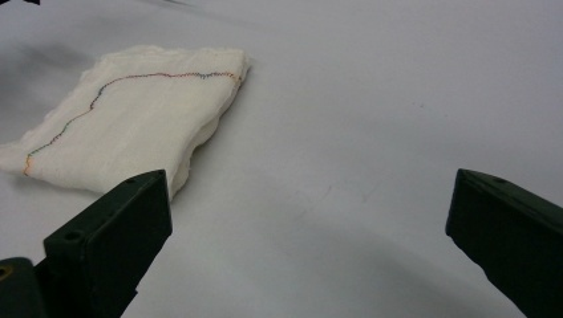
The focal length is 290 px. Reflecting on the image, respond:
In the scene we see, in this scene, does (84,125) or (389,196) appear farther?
(84,125)

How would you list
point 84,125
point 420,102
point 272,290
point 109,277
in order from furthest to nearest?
point 84,125 > point 420,102 > point 272,290 > point 109,277

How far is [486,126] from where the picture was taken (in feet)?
0.521

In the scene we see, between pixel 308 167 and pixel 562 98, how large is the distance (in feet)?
0.482

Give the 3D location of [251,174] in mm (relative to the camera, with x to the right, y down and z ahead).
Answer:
(-17, 9, 167)

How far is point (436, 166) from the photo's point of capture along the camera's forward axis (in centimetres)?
14.9

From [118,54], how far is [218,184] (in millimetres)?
174

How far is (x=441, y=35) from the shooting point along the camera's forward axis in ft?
0.704

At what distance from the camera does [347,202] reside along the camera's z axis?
0.146 metres

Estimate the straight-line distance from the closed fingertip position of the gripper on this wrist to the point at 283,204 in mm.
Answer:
44

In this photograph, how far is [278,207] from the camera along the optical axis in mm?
151

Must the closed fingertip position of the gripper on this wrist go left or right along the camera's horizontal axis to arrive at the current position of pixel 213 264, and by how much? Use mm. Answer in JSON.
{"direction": "left", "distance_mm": 41}

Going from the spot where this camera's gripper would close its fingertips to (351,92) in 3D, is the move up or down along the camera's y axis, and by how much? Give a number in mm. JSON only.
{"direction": "up", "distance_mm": 52}

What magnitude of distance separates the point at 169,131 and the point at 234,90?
0.055m

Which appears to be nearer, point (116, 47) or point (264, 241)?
point (264, 241)

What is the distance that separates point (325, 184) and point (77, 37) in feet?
1.145

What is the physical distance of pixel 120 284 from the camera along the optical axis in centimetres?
6.6

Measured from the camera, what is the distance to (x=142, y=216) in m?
0.076

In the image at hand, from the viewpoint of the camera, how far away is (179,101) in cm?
19.4

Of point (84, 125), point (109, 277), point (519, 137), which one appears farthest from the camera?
point (84, 125)

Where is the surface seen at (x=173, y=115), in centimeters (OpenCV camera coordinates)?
(-6.9, -2.7, 18.4)

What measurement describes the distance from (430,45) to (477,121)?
7.8 cm

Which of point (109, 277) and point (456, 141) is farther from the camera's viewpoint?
point (456, 141)

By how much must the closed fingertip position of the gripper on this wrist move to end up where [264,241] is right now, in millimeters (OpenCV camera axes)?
(-17, 34, 29)

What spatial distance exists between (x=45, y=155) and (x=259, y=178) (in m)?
0.140

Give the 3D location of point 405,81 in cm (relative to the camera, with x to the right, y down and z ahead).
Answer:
(8.3, -5.2, 19.2)

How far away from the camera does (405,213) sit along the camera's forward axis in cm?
13.7
